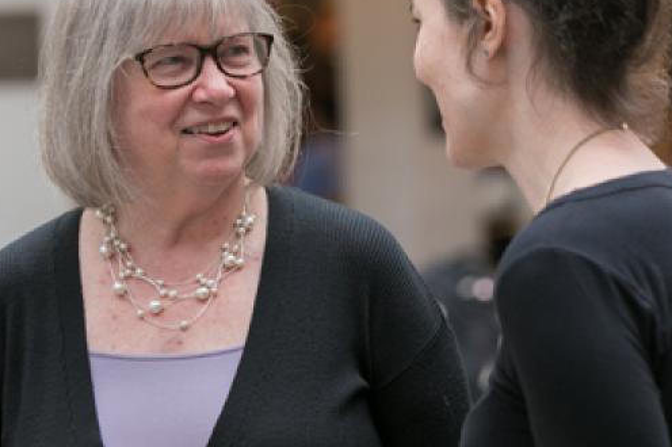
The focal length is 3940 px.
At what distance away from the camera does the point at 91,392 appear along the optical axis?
4950 millimetres

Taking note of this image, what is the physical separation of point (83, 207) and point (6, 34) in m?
11.1

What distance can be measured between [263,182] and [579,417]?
5.51 ft

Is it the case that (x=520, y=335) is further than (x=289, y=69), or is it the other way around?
(x=289, y=69)

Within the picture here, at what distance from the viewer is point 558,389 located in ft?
11.9

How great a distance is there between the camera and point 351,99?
2175 cm

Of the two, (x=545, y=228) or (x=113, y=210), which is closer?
(x=545, y=228)

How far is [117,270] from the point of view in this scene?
516 cm

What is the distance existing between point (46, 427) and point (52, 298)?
224 millimetres

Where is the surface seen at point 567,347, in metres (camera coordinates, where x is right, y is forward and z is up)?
(0.21, 3.60, -0.11)

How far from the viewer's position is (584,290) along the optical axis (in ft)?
11.9

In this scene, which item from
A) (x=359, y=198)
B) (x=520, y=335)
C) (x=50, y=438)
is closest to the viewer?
(x=520, y=335)

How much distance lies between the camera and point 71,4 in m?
5.08

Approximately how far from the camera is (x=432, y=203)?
71.4ft

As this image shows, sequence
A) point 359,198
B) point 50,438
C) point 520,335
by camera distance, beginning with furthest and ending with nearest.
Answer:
point 359,198 → point 50,438 → point 520,335

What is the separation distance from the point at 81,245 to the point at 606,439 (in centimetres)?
176

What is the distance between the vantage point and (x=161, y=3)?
495 cm

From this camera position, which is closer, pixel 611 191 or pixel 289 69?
pixel 611 191

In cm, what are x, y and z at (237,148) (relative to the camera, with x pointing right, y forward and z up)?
(-13, 503, 10)

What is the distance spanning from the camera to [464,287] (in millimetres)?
13542

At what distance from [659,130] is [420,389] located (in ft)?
3.20

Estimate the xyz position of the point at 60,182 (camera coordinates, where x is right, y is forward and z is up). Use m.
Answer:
(-0.36, 5.21, 0.05)

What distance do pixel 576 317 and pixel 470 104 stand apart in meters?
0.43
